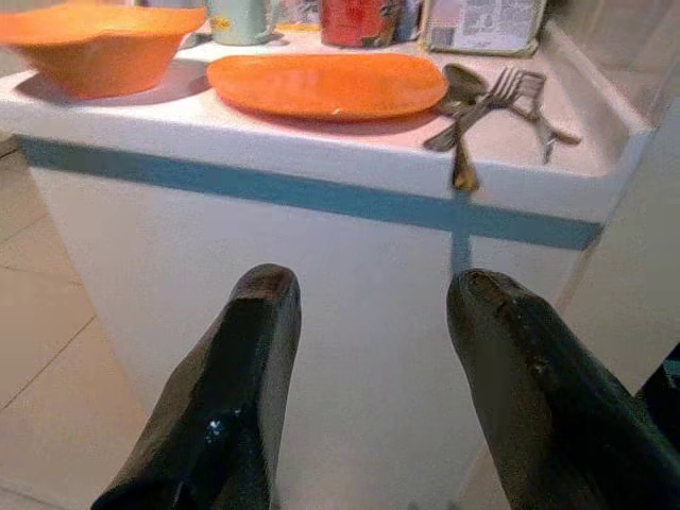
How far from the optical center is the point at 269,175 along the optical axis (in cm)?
35.7

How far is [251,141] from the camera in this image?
12.99 inches

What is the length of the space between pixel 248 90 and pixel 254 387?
0.354 meters

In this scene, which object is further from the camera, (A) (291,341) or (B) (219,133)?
(B) (219,133)

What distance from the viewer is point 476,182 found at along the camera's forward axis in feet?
0.952

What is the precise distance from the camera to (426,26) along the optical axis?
56.2cm

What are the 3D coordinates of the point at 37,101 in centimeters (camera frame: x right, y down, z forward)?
(-25.2, -12.3, 35.4)

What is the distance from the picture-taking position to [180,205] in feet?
1.328

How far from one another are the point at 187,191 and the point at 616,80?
0.365m

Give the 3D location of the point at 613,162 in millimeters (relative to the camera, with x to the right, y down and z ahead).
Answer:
(177, -58, 281)

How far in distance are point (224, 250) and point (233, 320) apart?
367 millimetres

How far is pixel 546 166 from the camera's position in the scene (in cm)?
29.0

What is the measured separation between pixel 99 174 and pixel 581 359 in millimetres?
441

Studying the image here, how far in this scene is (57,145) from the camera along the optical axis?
393 mm

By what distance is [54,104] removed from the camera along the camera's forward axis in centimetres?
35.4

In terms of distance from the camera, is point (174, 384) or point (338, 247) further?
point (338, 247)

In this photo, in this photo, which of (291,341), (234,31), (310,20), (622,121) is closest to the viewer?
(291,341)
